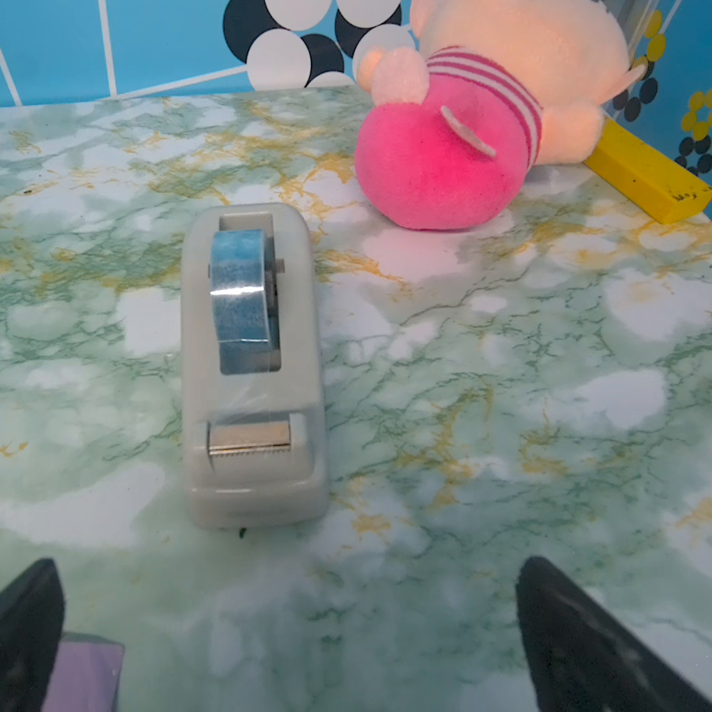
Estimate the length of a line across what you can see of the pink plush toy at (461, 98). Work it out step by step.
True span ≈ 15.4 cm
Endpoints: (355, 166), (605, 8)
Span in the image = √((605 - 355)² + (166 - 8)²) = 296 px
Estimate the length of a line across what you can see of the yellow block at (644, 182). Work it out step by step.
True span ≈ 3.3 cm
Endpoints: (632, 201), (663, 155)
Span in the image = √((663 - 632)² + (201 - 155)²) = 55 px
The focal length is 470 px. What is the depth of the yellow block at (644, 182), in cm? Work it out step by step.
Distance from the camera = focal length × true span / span in the image = 470 × 3.3 / 55 = 28.2 cm
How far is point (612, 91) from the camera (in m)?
0.247
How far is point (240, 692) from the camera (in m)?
0.138
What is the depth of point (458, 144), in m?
0.212
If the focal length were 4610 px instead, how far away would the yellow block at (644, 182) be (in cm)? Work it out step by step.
Distance from the camera = focal length × true span / span in the image = 4610 × 3.3 / 55 = 276.6 cm
